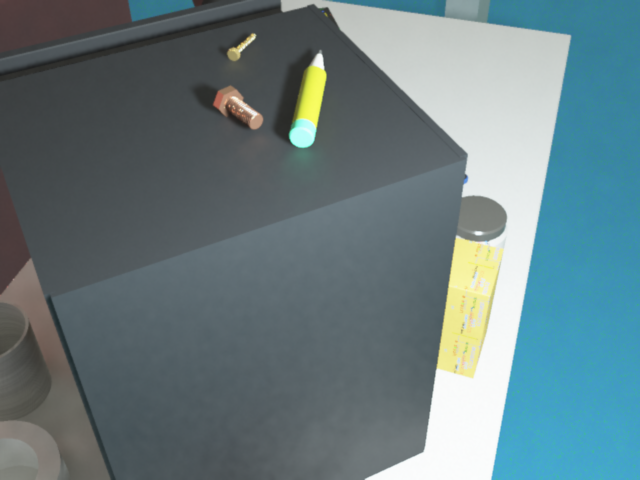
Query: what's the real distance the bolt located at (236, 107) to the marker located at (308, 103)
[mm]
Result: 51
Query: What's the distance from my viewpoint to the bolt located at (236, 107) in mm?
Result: 569
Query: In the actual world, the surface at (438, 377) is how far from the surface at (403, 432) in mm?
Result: 126
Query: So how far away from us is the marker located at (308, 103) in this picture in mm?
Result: 565
